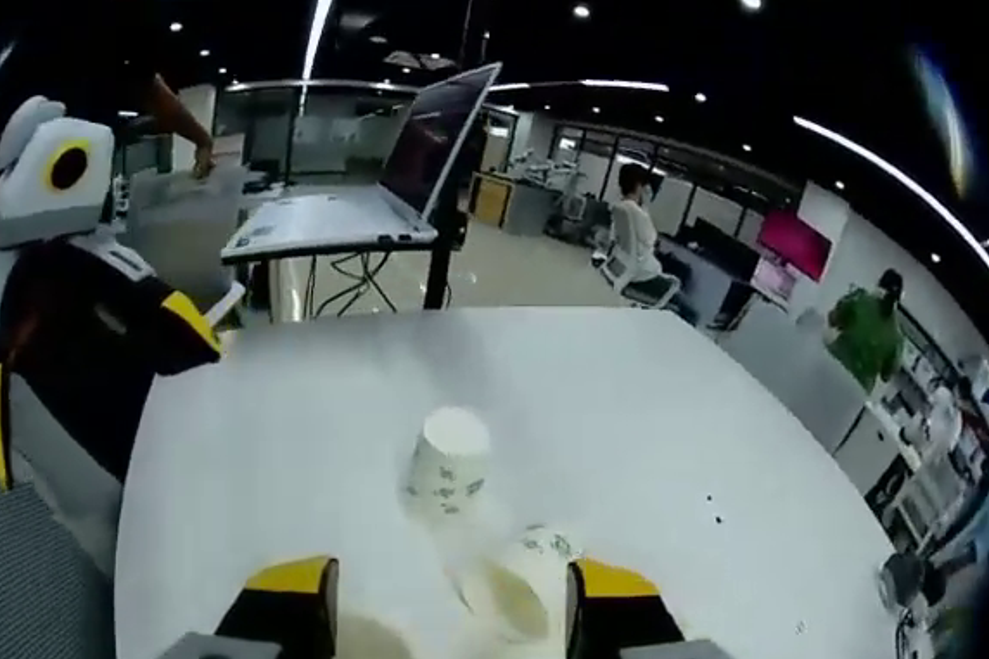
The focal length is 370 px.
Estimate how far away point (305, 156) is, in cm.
439.5
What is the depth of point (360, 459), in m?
0.333
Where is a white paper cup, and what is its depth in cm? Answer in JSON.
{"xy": [450, 466], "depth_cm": 25.2}
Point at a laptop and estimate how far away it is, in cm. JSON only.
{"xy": [384, 215], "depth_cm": 49.2}
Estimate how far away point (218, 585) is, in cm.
20.2
